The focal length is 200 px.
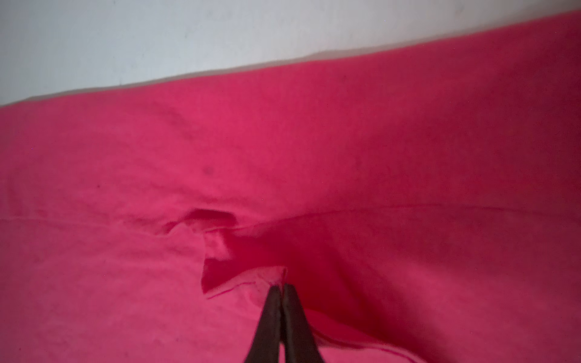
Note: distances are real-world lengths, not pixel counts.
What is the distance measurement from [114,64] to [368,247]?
24.5cm

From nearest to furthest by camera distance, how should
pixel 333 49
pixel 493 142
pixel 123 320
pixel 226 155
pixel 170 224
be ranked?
pixel 493 142 → pixel 333 49 → pixel 226 155 → pixel 170 224 → pixel 123 320

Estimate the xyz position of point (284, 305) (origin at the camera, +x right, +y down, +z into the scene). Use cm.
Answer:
(0.1, 4.8, 8.3)

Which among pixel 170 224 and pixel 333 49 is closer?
pixel 333 49

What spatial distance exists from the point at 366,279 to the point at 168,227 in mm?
152

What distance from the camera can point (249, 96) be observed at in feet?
0.443

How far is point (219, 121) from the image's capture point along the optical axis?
144 mm

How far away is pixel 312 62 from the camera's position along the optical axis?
0.121 m

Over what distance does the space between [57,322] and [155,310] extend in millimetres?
155

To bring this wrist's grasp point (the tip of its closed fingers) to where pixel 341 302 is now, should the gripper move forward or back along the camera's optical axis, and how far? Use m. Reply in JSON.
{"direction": "forward", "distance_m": 0.033}

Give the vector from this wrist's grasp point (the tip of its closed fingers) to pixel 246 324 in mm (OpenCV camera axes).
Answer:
(-25, 51, 58)

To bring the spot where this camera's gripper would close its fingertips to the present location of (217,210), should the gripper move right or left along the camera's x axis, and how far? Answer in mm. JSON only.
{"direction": "left", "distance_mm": 46}

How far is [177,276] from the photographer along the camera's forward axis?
0.551ft

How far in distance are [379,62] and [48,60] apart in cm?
31.0

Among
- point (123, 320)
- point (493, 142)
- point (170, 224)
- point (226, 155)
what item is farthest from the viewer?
point (123, 320)

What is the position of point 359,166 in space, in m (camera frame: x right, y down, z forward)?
(0.045, -0.007, 0.117)

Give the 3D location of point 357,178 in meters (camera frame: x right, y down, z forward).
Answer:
(0.044, -0.001, 0.118)

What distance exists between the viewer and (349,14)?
117mm

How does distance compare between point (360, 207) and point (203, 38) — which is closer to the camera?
point (360, 207)

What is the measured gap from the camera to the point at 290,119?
12.8 cm

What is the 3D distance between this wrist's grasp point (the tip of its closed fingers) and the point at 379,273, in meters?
0.063

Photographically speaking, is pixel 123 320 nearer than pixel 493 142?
No

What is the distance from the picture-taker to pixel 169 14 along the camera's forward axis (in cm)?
15.6

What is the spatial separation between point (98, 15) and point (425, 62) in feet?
0.855

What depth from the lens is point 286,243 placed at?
13.6cm

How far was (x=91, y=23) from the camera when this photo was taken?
0.601 ft

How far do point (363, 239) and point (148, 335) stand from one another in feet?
0.671
